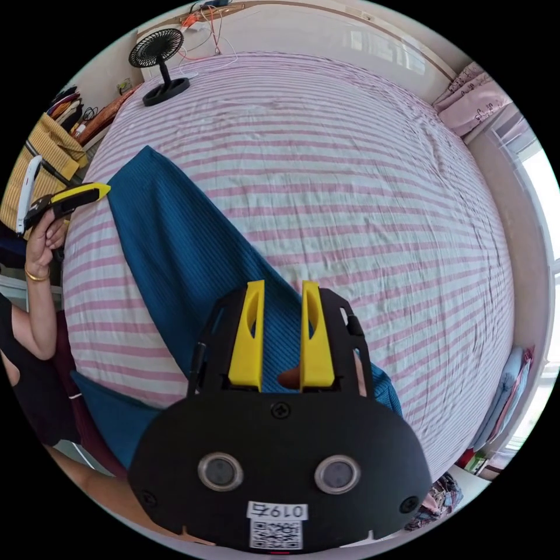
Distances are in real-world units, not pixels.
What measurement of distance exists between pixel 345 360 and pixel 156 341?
208 millimetres

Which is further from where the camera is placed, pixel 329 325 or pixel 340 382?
pixel 329 325

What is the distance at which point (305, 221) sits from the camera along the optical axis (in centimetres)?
19.1

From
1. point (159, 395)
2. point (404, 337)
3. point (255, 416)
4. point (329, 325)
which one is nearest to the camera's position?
point (255, 416)

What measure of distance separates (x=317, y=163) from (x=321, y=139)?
0.222 ft

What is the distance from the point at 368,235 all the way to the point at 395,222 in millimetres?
67

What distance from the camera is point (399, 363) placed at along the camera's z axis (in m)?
0.187

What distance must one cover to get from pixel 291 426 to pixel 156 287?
197mm

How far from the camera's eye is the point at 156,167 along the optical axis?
172mm

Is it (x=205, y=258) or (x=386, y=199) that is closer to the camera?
(x=205, y=258)

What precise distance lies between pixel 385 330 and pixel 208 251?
9.50 inches

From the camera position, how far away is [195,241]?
0.531ft

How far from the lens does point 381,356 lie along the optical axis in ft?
0.613

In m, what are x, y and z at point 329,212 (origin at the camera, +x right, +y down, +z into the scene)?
(0.062, -0.093, 0.197)

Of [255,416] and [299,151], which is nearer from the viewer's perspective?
[255,416]

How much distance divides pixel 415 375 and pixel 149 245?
0.427 metres

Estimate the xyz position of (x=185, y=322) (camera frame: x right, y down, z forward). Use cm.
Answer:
(-10.6, 4.2, 15.7)

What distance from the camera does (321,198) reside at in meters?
0.197

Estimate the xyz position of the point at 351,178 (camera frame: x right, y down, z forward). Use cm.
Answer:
(10.5, -15.9, 20.6)

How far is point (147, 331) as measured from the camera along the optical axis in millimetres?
157

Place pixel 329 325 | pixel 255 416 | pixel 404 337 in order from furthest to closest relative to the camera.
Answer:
pixel 404 337
pixel 329 325
pixel 255 416

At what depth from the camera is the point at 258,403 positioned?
46 mm

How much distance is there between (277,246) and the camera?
0.603 feet
